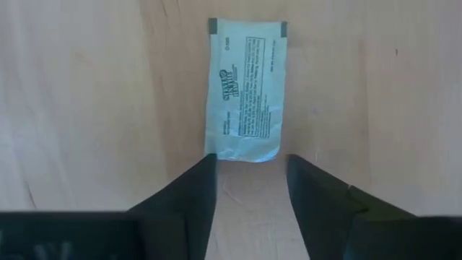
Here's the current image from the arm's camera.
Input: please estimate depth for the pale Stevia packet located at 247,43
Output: 10 centimeters.
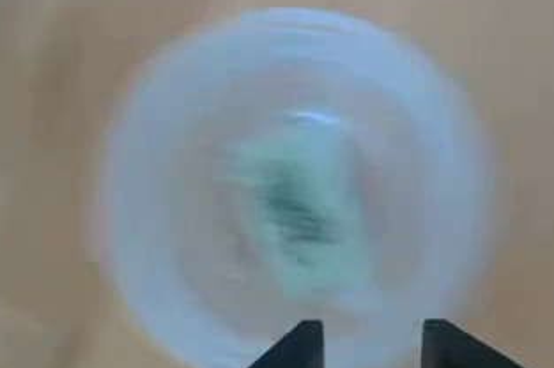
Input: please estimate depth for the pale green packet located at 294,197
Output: 18 centimeters.
